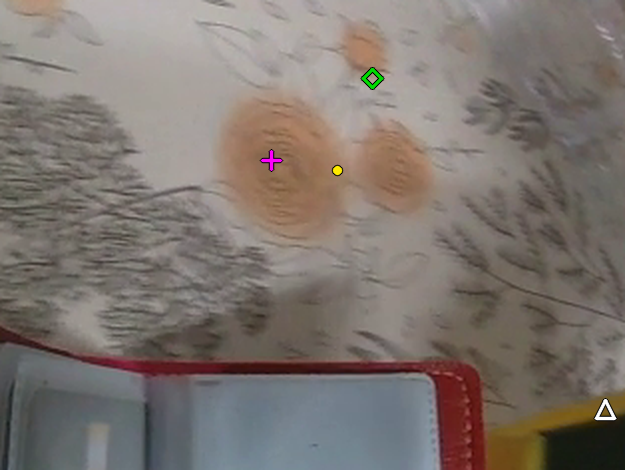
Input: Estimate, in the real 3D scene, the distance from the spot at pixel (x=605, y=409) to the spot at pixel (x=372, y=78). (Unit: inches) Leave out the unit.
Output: 4.6
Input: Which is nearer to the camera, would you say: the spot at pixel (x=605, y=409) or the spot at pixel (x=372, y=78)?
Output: spot at pixel (x=605, y=409)
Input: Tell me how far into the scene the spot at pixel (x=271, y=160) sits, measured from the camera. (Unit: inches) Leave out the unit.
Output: 8.3
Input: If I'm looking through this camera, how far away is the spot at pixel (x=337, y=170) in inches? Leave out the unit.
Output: 8.8
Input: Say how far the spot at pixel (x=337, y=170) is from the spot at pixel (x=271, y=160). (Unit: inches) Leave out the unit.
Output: 0.9
